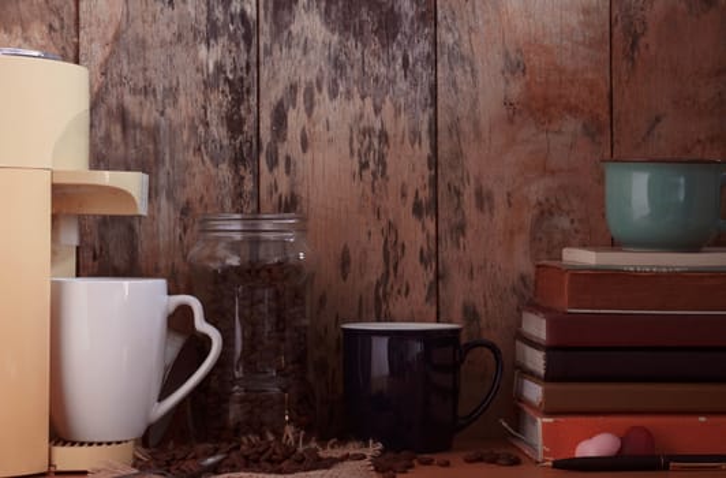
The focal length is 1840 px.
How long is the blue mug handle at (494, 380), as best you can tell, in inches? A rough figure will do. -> Roughly 3 inches.
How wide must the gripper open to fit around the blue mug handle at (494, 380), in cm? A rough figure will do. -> Roughly 3 centimeters.
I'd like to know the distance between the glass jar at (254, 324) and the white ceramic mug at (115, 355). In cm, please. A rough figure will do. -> Roughly 12 centimeters.
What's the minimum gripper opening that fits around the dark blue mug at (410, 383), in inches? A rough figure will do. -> Roughly 4 inches.
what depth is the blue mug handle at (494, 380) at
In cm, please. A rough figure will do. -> Roughly 137 centimeters.
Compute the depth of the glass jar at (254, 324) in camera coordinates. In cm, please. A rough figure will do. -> Roughly 134 centimeters.
